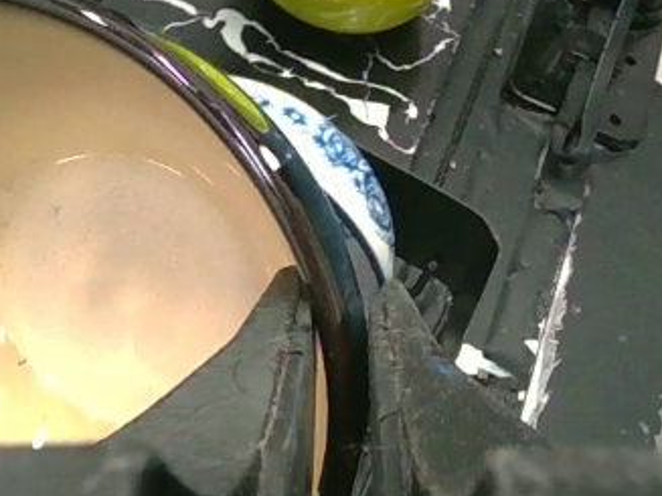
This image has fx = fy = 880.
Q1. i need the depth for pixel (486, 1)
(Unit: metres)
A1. approx. 0.436 metres

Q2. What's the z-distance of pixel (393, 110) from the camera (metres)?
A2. approx. 0.395 metres

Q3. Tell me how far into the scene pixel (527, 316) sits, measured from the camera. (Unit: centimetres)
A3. approx. 36.4 centimetres

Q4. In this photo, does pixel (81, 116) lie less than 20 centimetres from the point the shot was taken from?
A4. yes

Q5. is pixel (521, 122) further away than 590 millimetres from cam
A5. no

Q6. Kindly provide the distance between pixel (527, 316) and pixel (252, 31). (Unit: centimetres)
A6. approx. 17.8 centimetres

